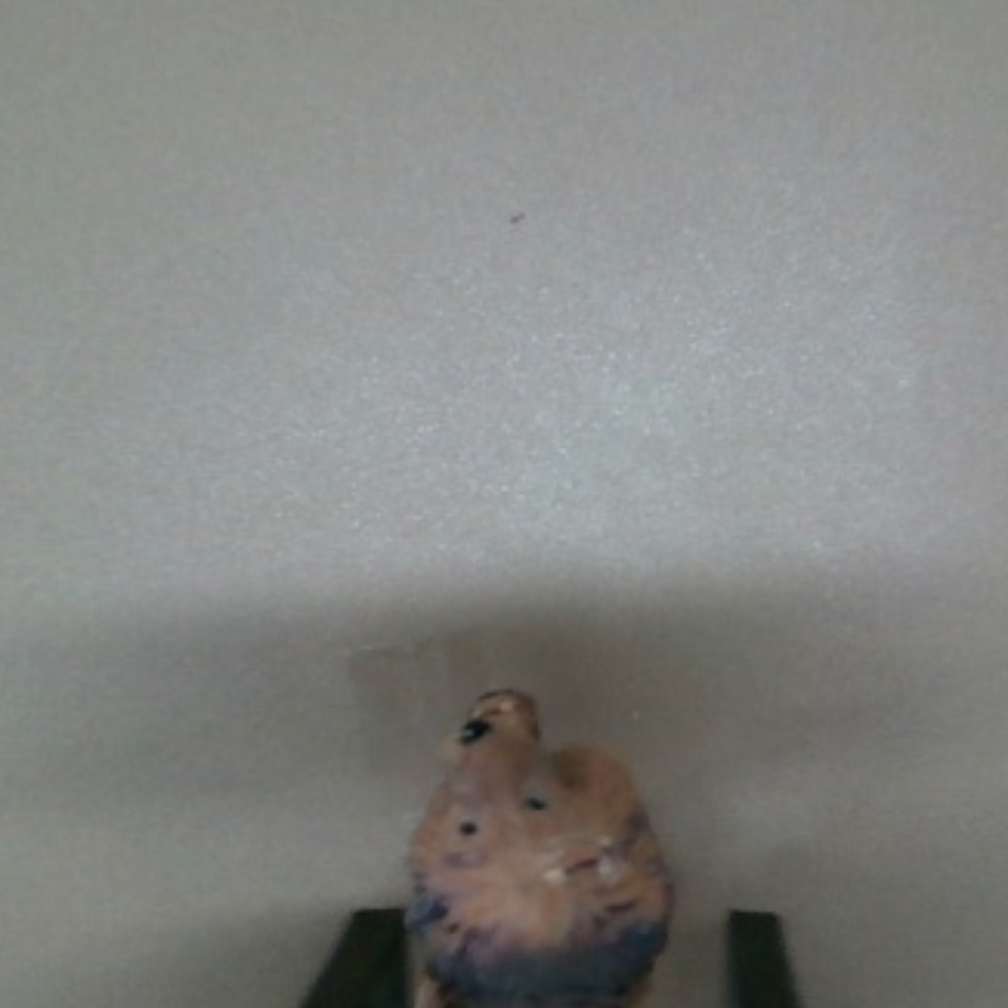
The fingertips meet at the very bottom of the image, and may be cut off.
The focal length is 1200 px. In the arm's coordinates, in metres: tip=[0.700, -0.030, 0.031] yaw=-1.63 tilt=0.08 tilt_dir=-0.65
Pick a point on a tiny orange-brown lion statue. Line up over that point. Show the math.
Tiny orange-brown lion statue: pixel (533, 963)
Spot straight below the gripper: (562, 979)
Error right in the picture: about -0.003 m
Error up in the picture: about 0.011 m
Picture right, in the arm's axes = (cos(yaw), sin(yaw)) = (cos(-1.63), sin(-1.63)) = (-0.059, -0.998)
Picture up, in the arm's axes = (-sin(yaw), cos(yaw)) = (0.998, -0.059)
Move = error right * picture right + error up * picture up = -0.003 * (-0.059, -0.998) + 0.011 * (0.998, -0.059) = (0.011, 0.002) m
New position = tip + move = (0.700, -0.030) + (0.011, 0.002) = (0.711, -0.028) m
Distance to move = sqrt(0.011^2 + 0.002^2) = 0.011 m
Already lined up (within 0.02 m)? 0.011 < 0.02, so yes
